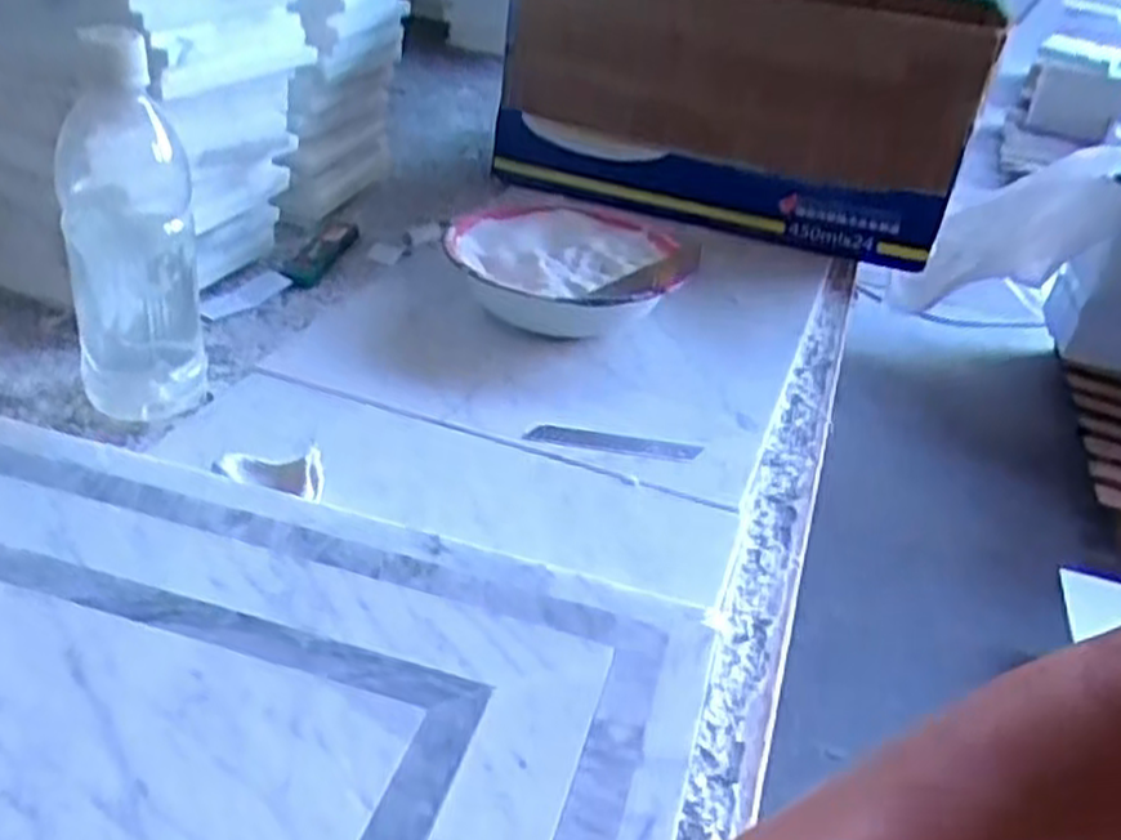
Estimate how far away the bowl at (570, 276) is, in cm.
73.8
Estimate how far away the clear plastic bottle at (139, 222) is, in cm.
54.2
